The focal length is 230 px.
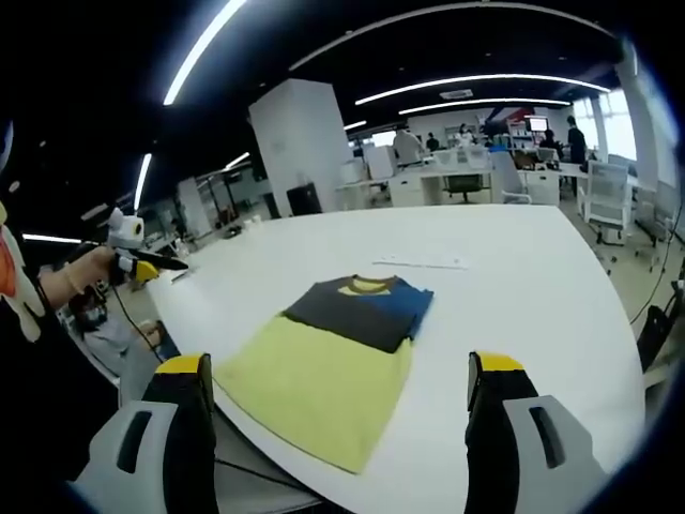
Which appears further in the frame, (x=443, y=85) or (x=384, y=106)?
(x=384, y=106)

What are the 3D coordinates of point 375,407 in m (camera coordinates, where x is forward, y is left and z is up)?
(0.274, -0.052, -0.218)

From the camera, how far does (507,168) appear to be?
156.6 cm

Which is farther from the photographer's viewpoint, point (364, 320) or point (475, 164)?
point (475, 164)

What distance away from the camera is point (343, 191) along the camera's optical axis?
10.547 ft

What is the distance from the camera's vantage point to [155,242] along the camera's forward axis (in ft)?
13.50

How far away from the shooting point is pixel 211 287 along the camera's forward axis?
34.13 inches

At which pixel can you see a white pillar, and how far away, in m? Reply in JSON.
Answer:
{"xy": [305, 150], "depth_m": 2.900}

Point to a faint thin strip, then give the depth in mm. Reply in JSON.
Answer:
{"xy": [420, 260], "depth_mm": 629}

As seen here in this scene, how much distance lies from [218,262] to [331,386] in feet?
3.60

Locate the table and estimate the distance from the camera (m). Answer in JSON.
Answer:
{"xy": [514, 278], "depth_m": 0.419}

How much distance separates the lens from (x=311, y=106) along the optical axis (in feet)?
9.42

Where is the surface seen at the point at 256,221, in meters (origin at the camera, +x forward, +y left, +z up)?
(1.873, 0.720, 0.312)

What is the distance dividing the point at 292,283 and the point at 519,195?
201.4 centimetres

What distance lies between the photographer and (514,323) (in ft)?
1.03

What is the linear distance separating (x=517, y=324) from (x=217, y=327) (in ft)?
2.40

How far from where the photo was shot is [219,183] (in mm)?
5306

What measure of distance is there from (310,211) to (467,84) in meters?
4.96

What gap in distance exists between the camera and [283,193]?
3.43 m

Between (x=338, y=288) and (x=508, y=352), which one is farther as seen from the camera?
(x=338, y=288)
